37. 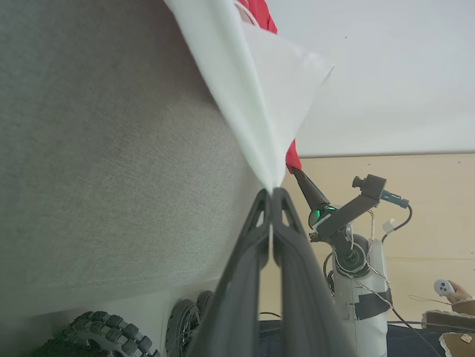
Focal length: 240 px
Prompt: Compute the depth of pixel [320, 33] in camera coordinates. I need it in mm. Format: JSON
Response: {"result_mm": 651}

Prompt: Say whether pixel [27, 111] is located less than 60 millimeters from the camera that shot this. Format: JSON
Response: {"result": false}

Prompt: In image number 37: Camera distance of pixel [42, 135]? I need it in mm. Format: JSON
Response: {"result_mm": 141}

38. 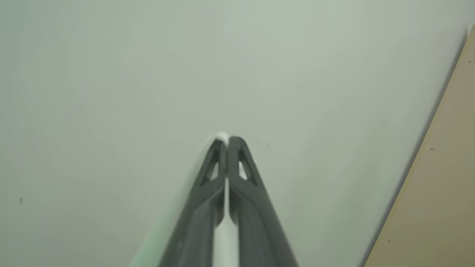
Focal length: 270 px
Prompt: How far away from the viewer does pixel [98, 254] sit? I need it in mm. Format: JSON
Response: {"result_mm": 514}

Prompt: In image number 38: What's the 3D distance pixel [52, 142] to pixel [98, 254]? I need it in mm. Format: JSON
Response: {"result_mm": 250}

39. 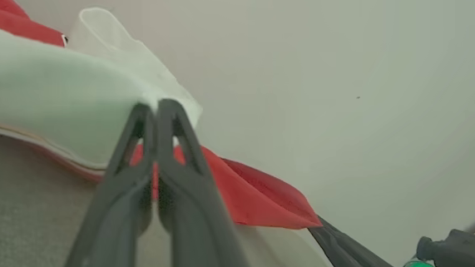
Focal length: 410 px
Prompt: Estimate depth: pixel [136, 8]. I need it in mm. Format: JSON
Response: {"result_mm": 445}

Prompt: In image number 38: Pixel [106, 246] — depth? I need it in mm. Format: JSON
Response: {"result_mm": 521}

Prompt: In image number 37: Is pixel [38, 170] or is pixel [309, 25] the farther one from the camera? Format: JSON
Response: {"result": "pixel [309, 25]"}

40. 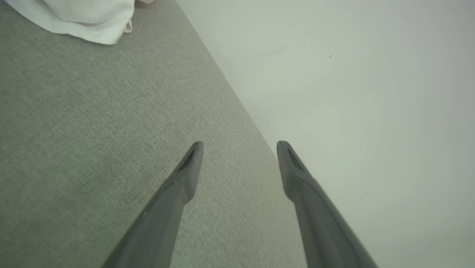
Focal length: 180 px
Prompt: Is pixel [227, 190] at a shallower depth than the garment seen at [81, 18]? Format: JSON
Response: {"result": false}

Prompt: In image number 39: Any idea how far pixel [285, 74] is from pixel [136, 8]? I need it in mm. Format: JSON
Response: {"result_mm": 258}

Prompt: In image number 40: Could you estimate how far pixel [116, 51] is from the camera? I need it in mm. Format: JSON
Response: {"result_mm": 179}

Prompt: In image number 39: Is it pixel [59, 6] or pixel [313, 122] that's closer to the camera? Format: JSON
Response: {"result": "pixel [59, 6]"}

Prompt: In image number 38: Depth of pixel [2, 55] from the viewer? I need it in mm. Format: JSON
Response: {"result_mm": 355}

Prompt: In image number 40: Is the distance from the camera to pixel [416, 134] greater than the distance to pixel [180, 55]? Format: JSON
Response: {"result": true}

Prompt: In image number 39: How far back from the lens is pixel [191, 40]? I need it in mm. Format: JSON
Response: {"result_mm": 507}

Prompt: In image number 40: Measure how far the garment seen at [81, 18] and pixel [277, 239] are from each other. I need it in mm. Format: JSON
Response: {"result_mm": 377}

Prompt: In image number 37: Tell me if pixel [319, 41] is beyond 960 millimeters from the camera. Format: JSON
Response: {"result": false}

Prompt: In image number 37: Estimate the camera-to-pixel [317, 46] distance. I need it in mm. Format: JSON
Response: {"result_mm": 678}

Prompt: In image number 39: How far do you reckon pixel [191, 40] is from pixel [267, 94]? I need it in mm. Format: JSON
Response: {"result_mm": 169}

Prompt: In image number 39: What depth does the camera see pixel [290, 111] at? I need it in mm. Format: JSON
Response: {"result_mm": 674}

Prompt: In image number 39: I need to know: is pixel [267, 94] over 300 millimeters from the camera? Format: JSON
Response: {"result": true}

